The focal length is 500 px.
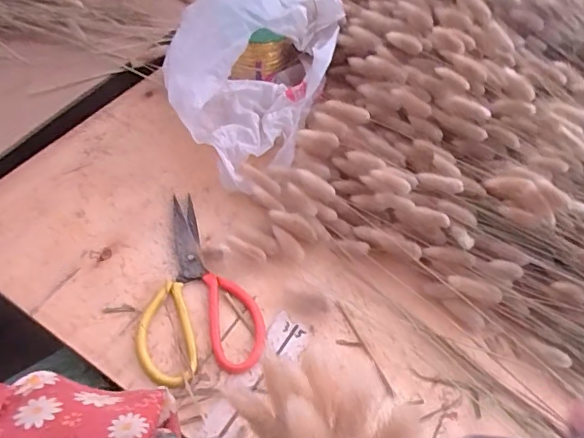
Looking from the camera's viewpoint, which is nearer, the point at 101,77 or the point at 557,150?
the point at 557,150

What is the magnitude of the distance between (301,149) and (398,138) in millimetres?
110

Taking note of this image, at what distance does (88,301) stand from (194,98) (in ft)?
0.720

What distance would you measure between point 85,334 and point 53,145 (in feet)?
0.810

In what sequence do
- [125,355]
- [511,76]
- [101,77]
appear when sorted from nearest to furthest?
[125,355] → [511,76] → [101,77]

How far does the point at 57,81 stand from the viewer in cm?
58.4

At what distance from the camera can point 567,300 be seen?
472 mm

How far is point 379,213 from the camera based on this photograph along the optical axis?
52.0 centimetres

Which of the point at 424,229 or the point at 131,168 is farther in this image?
the point at 131,168

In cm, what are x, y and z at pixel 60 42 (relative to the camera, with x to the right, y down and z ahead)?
(-29.9, -22.8, 62.7)

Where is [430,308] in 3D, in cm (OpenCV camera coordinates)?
(13.7, 8.8, 49.9)

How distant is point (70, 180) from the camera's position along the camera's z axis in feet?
1.778

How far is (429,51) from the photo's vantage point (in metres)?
0.617

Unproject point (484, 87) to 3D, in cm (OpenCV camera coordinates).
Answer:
(21.2, -14.6, 55.2)

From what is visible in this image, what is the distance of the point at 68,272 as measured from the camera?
47.3cm

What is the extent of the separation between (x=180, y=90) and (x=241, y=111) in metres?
0.087

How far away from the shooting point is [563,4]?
24.61 inches

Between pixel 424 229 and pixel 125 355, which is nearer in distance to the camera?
pixel 125 355

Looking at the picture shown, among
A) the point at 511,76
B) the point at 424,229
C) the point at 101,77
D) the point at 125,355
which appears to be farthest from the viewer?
the point at 101,77

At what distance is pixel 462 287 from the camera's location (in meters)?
0.475

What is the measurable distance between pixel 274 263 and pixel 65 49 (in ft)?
1.303

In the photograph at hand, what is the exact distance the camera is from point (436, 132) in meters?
0.551

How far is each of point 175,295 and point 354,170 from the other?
0.236 metres
